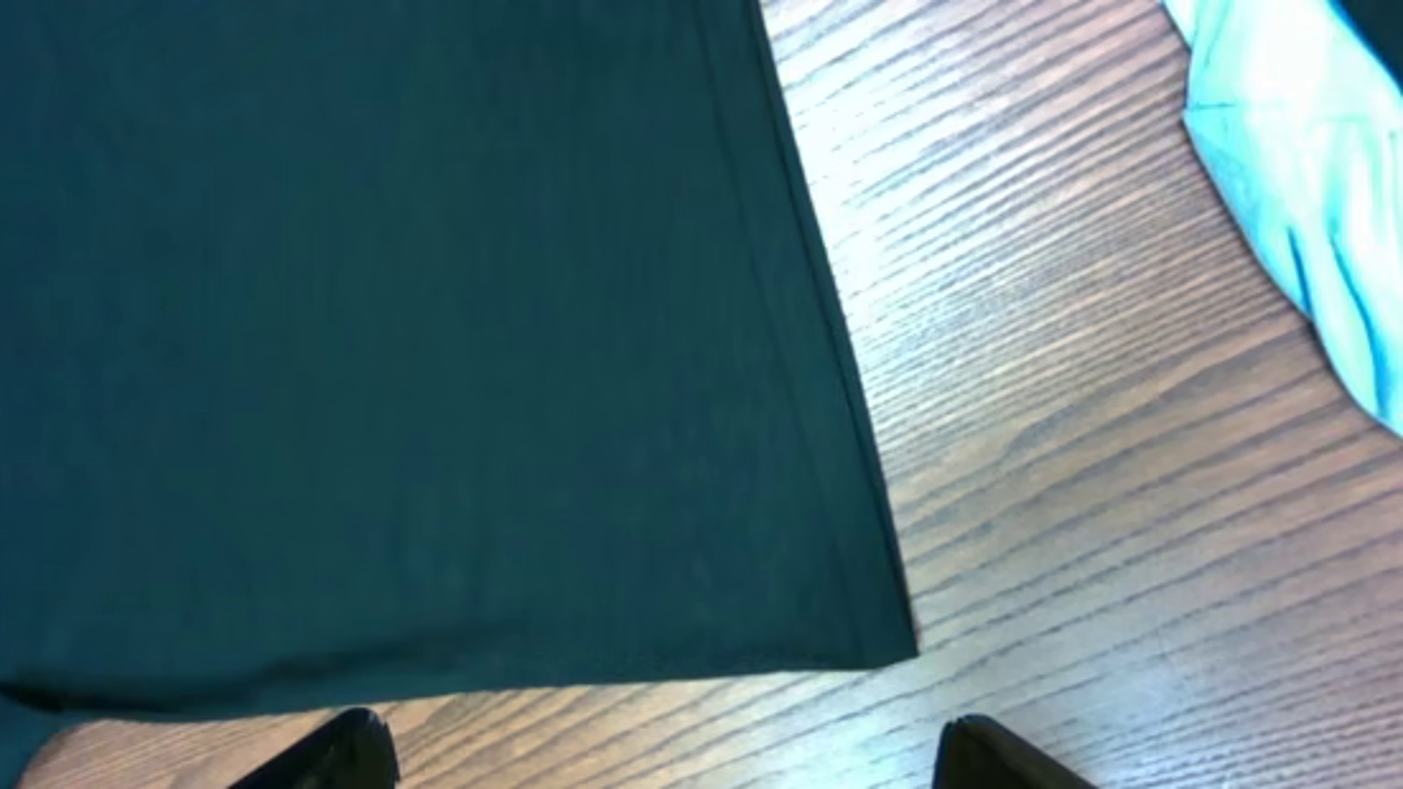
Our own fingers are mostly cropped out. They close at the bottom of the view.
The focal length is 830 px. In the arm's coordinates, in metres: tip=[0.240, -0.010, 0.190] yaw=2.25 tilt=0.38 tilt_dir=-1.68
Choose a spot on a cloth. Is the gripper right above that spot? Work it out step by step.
Cloth: pixel (1350, 202)
Where the gripper would land: (823, 467)
Error right in the picture ≈ 0.138 m
Error up in the picture ≈ 0.083 m
Picture right, in the arm's axes = (cos(yaw), sin(yaw)) = (cos(2.25), sin(2.25)) = (-0.628, 0.778)
Picture up, in the arm's axes = (-sin(yaw), cos(yaw)) = (-0.778, -0.628)
Move = error right * picture right + error up * picture up = 0.138 * (-0.628, 0.778) + 0.083 * (-0.778, -0.628) = (-0.151, 0.055) m
Goal = tip + move = (0.240, -0.010) + (-0.151, 0.055) = (0.089, 0.045) m
Length of the move = sqrt((-0.151)^2 + 0.055^2) = 0.161 m
Lined up (within 0.02 m)? 0.161 >= 0.02, so no
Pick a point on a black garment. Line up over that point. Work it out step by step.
Black garment: pixel (360, 416)
Where the gripper would land: (823, 467)
Error right in the picture ≈ -0.187 m
Error up in the picture ≈ 0.010 m
Picture right, in the arm's axes = (cos(yaw), sin(yaw)) = (cos(2.25), sin(2.25)) = (-0.628, 0.778)
Picture up, in the arm's axes = (-sin(yaw), cos(yaw)) = (-0.778, -0.628)
Move = error right * picture right + error up * picture up = -0.187 * (-0.628, 0.778) + 0.010 * (-0.778, -0.628) = (0.110, -0.152) m
Goal = tip + move = (0.240, -0.010) + (0.110, -0.152) = (0.350, -0.162) m
Length of the move = sqrt(0.110^2 + (-0.152)^2) = 0.188 m
Lined up already (within 0.02 m)? 0.188 >= 0.02, so no
